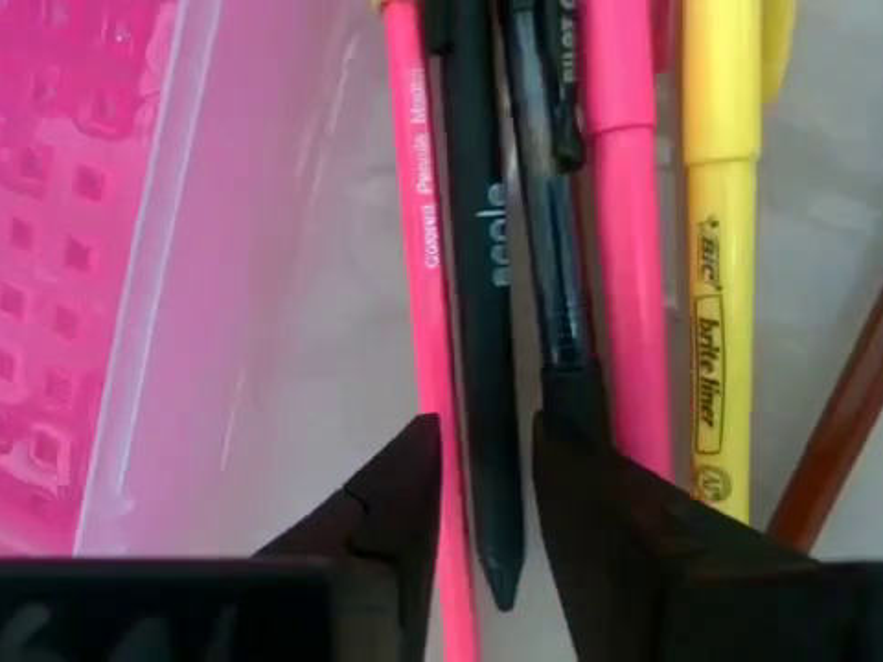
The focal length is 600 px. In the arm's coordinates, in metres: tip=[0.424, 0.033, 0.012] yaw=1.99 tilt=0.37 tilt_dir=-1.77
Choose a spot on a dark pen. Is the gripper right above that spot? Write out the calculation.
Dark pen: at (479, 276)
Where the gripper would land: (484, 434)
Error right in the image ≈ 0.000 m
Error up in the image ≈ 0.029 m
Image right, in the arm's axes = (cos(yaw), sin(yaw)) = (cos(1.99), sin(1.99)) = (-0.407, 0.913)
Image up, in the arm's axes = (-sin(yaw), cos(yaw)) = (-0.913, -0.407)
Move = error right × image right + error up × image up = 0.000 × (-0.407, 0.913) + 0.029 × (-0.913, -0.407) = (-0.026, -0.012) m
New position = tip + move = (0.424, 0.033) + (-0.026, -0.012) = (0.398, 0.021) m
Length of the move = √((-0.026)² + (-0.012)²) = 0.029 m
Lined up (within 0.02 m)? 0.029 ≥ 0.02, so no
